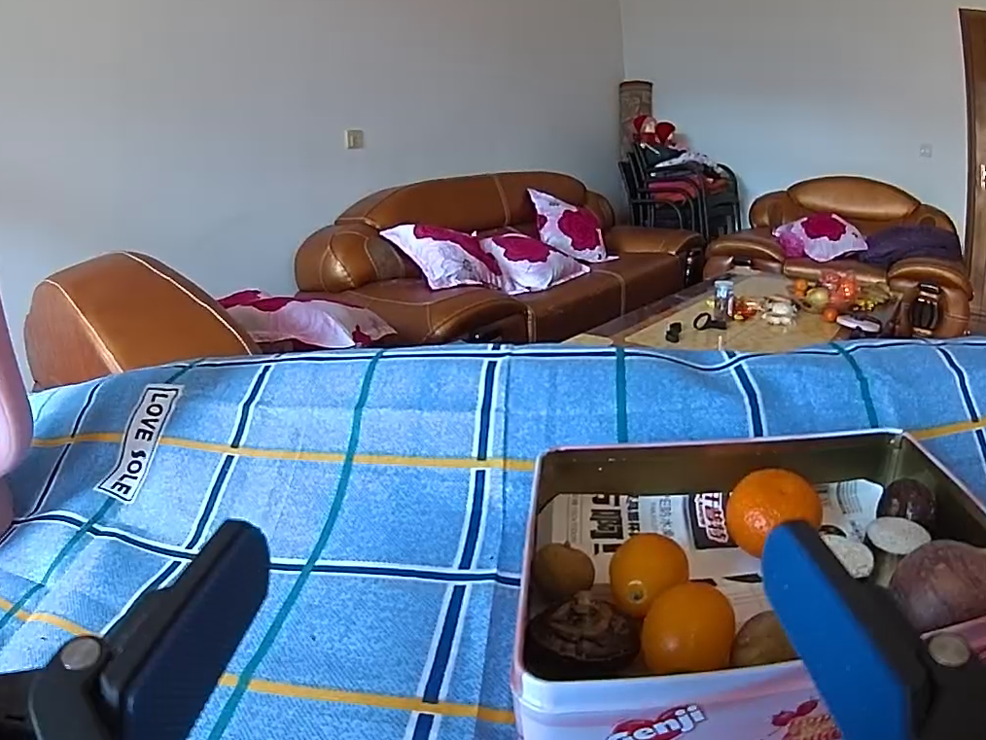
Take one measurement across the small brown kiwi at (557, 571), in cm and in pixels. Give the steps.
True size ≈ 2.6 cm
Endpoints: (533, 583), (589, 556)
Apparent size = √((589 − 533)² + (583 − 556)²) = 62 px
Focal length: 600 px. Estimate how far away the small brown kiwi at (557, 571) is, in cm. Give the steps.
Distance = focal length × true size ÷ apparent size = 600 × 2.6 ÷ 62 = 25.2 cm
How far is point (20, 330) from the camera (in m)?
1.598
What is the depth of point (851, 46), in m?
3.208
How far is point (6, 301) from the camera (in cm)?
153.8
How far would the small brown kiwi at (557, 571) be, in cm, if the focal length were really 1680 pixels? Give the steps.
Distance = focal length × true size ÷ apparent size = 1680 × 2.6 ÷ 62 = 70.5 cm
